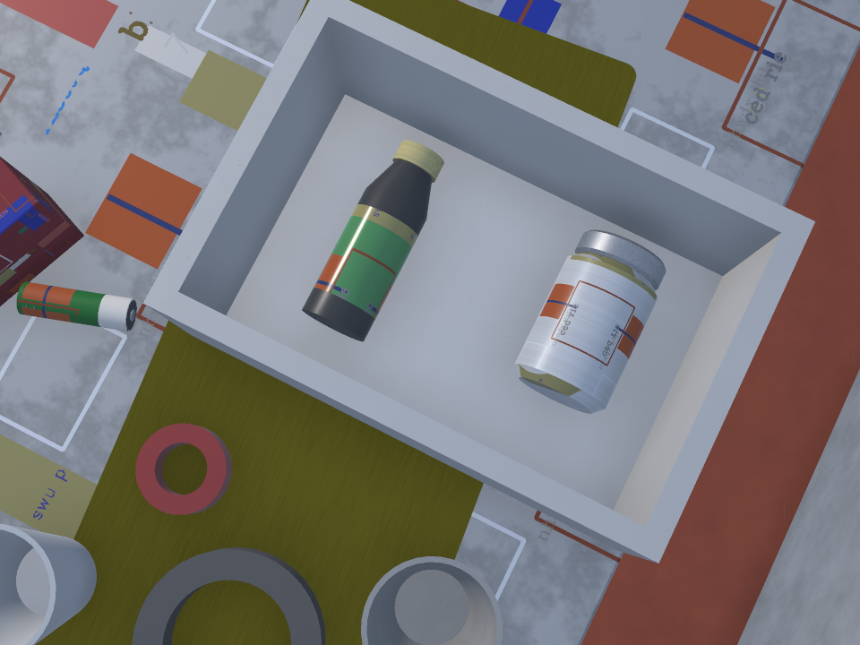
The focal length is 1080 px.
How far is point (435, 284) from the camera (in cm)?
69.1
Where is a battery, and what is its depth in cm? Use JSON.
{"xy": [76, 306], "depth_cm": 67.1}
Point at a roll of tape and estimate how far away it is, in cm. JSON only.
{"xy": [157, 457], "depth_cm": 65.8}
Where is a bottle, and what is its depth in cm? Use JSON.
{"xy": [375, 244], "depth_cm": 65.1}
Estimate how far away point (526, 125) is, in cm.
60.8
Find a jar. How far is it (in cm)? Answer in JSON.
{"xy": [591, 322], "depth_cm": 62.6}
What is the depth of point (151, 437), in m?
0.660
